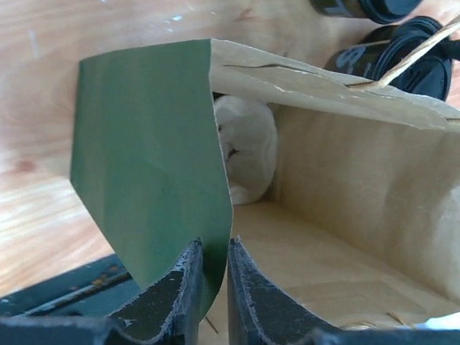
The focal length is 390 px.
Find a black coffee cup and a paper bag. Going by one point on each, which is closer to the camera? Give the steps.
Black coffee cup: at (382, 3), depth ≈ 34.2 cm
Paper bag: at (375, 228), depth ≈ 30.0 cm
Compare the depths: 30.0 < 34.2
Closer: paper bag
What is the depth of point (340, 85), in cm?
18.5
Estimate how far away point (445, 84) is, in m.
0.437
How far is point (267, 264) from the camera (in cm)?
27.3
